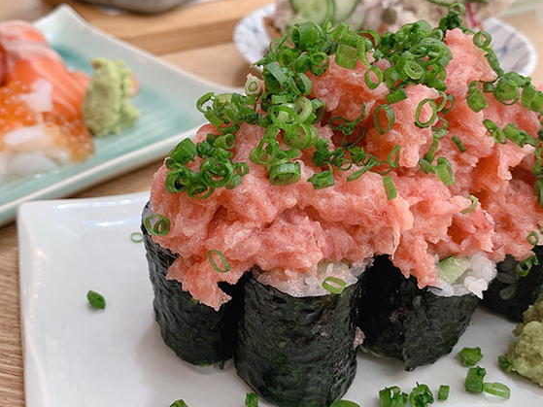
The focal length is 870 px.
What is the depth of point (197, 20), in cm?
45.6
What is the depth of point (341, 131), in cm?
24.5
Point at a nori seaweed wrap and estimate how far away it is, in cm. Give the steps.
Location: (187, 313)
Edge pixels: (143, 212), (220, 361)
Apparent span = √((220 − 143)² + (361 − 212)²) = 168 px
Physical span ≈ 4.9 cm
Distance from the camera = focal length × physical span ÷ apparent span = 870 × 4.9 ÷ 168 = 25.4 cm
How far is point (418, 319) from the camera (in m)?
0.250
